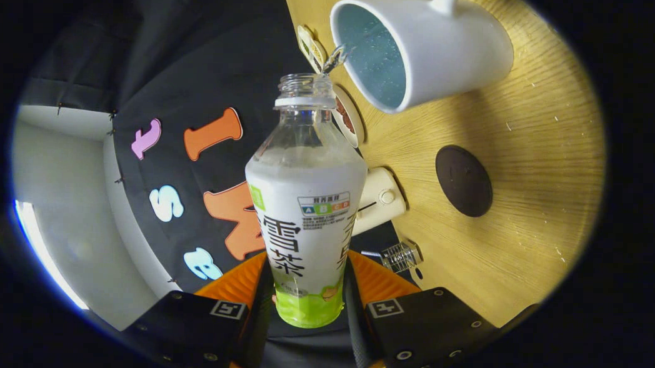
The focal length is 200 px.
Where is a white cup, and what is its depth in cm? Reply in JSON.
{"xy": [435, 52], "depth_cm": 5.6}
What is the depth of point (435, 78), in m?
0.07
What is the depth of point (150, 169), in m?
0.88
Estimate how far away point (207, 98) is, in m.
0.81
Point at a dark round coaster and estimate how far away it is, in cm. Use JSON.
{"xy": [462, 175], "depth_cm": 17.9}
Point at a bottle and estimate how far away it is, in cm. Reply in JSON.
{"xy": [307, 168], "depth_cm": 7.7}
